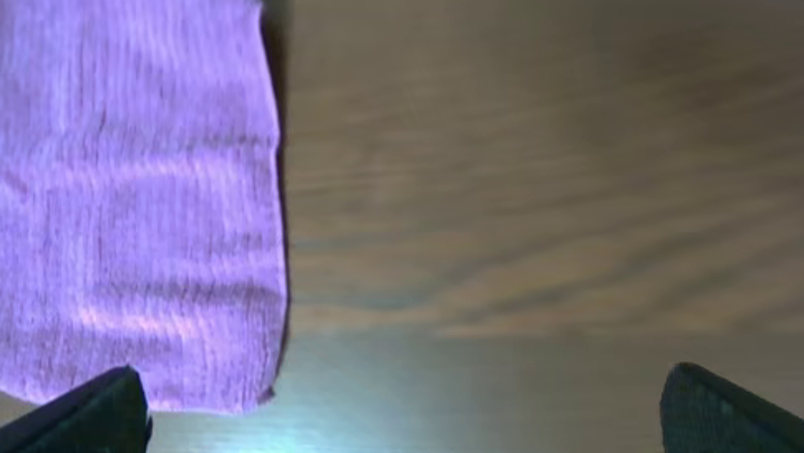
Q: Approach-axis distance from fingertips to the purple cloth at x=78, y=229, please. Give it in mm. A rough figure will do. Reply in plain English.
A: Something like 198mm.
Q: Relative to my gripper, is the purple cloth on the left or the right? Reply in plain English.
A: left
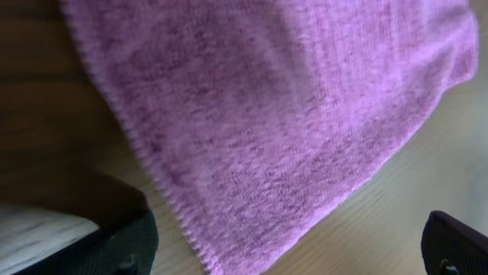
Q: Approach-axis distance from fingertips to the purple cloth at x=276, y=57, please. Give it in mm. A rough figure will do. Reply in plain English.
A: Something like 47mm.
